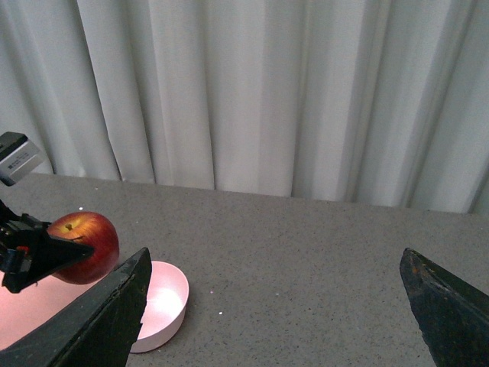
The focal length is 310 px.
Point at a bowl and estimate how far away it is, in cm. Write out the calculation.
Location: (166, 297)
Edge pixels: (153, 349), (173, 265)
Size in the image = sqrt((173 - 153)**2 + (349 - 265)**2) = 86 px
Real size ~ 10.8 cm
Distance = focal length * real size / size in the image = 310 * 10.8 / 86 = 38.9 cm
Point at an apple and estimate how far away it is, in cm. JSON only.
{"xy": [89, 228], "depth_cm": 33.2}
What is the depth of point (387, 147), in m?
0.620
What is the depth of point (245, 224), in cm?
59.1
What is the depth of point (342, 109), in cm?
57.2
